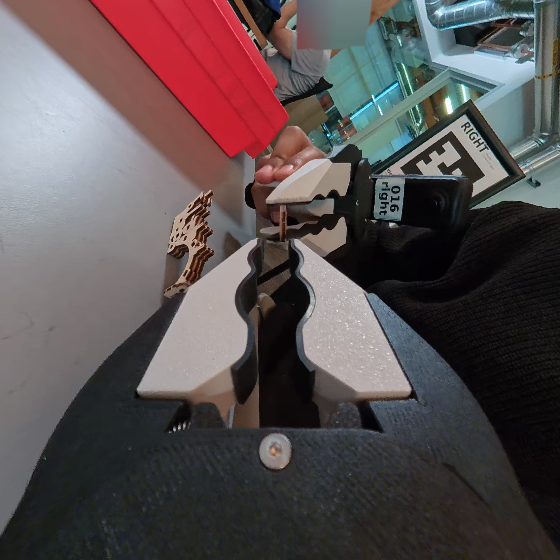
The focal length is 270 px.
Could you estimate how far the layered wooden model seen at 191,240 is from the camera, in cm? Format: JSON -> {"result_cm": 17.9}
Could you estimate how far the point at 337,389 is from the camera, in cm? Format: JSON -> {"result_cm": 6.8}
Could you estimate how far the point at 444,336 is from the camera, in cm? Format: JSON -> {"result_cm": 26.9}
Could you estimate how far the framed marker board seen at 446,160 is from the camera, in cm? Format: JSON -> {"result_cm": 72.5}
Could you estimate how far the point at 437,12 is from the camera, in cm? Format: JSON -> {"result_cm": 285.9}
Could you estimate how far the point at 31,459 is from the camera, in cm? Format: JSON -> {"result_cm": 9.6}
